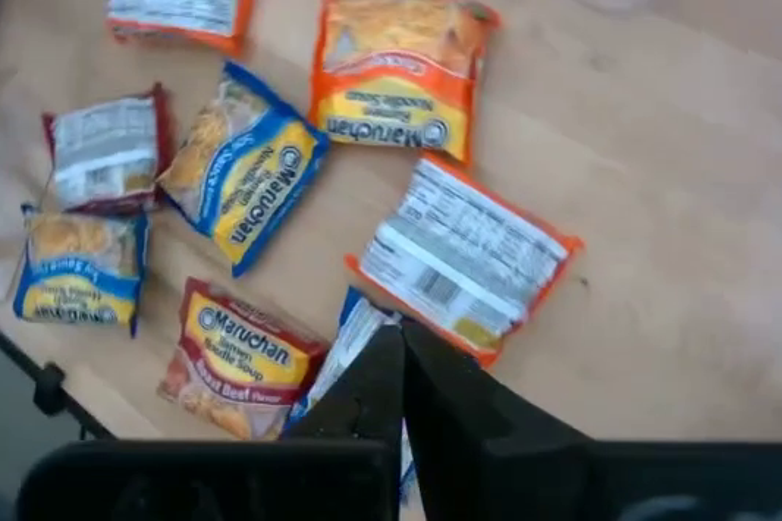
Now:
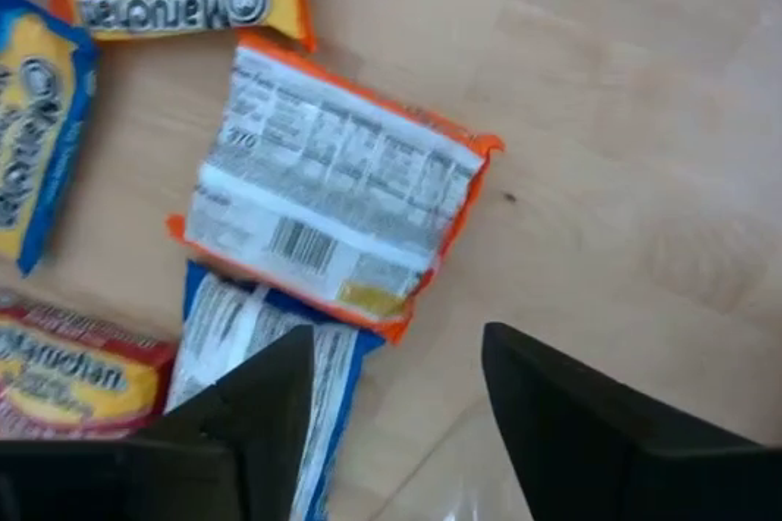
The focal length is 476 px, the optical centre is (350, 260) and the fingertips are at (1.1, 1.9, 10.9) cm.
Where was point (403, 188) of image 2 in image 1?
[512, 261]
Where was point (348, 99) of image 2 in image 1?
[485, 200]
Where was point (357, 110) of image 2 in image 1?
[490, 208]
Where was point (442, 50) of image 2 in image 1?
[550, 179]
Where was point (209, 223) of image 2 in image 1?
[377, 262]
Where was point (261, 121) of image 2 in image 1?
[428, 204]
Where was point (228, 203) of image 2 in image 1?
[393, 251]
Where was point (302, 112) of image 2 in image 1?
[455, 203]
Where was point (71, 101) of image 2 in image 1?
[302, 173]
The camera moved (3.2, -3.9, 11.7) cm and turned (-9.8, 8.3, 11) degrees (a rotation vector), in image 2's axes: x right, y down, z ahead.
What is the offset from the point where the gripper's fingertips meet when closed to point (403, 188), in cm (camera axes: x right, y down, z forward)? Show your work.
Match in image 1: (512, 261)
Lens distortion: small
With the camera's turn undone = (512, 261) rotated by (9.8, -8.3, -11) degrees = (430, 157)
Parallax in y = 157 − 188 = -31 px
Pixels from centre = 157 − 260 = -103 px
Depth = (focal length × move down − pixels from centre × move ahead) ÷ parallax = (476 × (-3.9) − (-103) × 11.7) ÷ (-31) = (-1856.4 − (-1205.1)) ÷ (-31) = -651.3 ÷ (-31) = 21.0 cm
Right of the camera = (x − centre x) × depth ÷ focal length = (403 − 350) × 21.0 ÷ 476 = 2.3 cm
Down from the camera = (y − centre y) × depth ÷ focal length = (188 − 260) × 21.0 ÷ 476 = -3.2 cm
From the fingertips = (right, down, depth) − fingertips = (2.3, -3.2, 21.0) − (1.1, 1.9, 10.9) = (1.2, -5.1, 10.1) cm
If I closed now, would that point be between the fingertips? no
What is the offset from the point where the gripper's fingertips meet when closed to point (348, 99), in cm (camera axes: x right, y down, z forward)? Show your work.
Match in image 1: (485, 200)
Lens distortion: small
With the camera's turn undone = (485, 200) rotated by (9.8, -8.3, -11) degrees = (395, 99)
Parallax in x = 395 − 348 = 47 px
Pixels from centre = 395 − 350 = 45 px
Depth = (focal length × move right − pixels from centre × move ahead) ÷ parallax = (476 × 3.2 − 45 × 11.7) ÷ 47 = (1523.2 − 526.5) ÷ 47 = 996.7 ÷ 47 = 21.2 cm
Right of the camera = (x − centre x) × depth ÷ focal length = (348 − 350) × 21.2 ÷ 476 = -0.1 cm
Down from the camera = (y − centre y) × depth ÷ focal length = (99 − 260) × 21.2 ÷ 476 = -7.2 cm
From the fingertips = (right, down, depth) − fingertips = (-0.1, -7.2, 21.2) − (1.1, 1.9, 10.9) = (-1.2, -9.1, 10.3) cm
If I closed now, would that point be between the fingertips? no
